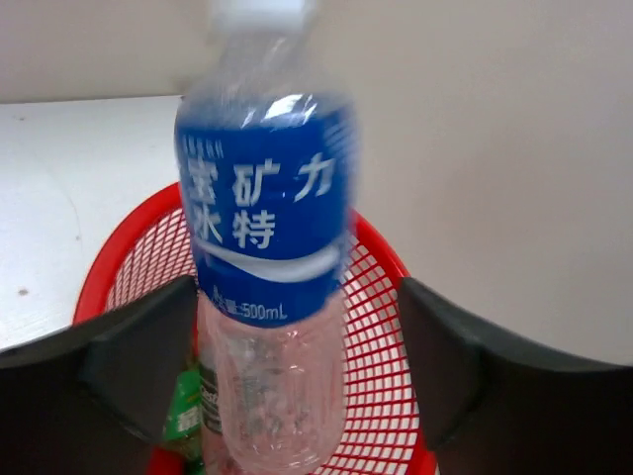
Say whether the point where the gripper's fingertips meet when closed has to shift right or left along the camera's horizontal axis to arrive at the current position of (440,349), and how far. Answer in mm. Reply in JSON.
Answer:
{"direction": "right", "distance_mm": 39}

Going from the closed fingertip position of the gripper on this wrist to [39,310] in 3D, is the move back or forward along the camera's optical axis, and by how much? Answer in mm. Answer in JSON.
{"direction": "forward", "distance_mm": 212}

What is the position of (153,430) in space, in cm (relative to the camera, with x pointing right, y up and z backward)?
(-4.4, -5.4, -11.0)

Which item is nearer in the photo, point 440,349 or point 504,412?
point 504,412

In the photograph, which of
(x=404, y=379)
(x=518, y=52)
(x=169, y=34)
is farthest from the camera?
(x=169, y=34)

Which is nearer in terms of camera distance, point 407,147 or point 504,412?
point 504,412

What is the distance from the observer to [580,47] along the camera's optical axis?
0.36m

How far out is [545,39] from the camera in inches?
14.88

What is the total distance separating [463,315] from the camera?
102 mm

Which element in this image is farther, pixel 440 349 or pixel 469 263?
pixel 469 263

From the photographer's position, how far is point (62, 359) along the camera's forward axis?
0.07 m

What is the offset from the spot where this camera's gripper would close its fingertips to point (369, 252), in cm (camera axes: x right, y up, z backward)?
(6.1, 0.6, -21.1)

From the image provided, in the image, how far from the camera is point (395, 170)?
0.55m

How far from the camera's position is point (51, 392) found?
0.222 feet

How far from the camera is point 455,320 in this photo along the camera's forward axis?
0.319 feet

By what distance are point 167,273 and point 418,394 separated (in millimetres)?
213

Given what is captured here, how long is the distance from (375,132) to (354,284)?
0.26m

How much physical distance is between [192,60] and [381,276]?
405 millimetres

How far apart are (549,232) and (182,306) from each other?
0.45 meters

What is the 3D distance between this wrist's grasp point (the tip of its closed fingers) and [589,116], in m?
0.39

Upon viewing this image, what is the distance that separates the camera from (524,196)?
44.5 cm

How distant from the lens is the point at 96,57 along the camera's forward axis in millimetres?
454

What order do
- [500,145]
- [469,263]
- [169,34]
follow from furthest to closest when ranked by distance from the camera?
[469,263] → [169,34] → [500,145]

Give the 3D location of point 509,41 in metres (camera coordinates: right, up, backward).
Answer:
(0.209, 0.208, -0.399)

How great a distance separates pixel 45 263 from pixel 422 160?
455mm

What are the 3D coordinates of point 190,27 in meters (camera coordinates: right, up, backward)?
(-0.150, 0.270, -0.486)

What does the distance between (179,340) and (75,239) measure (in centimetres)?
34.4
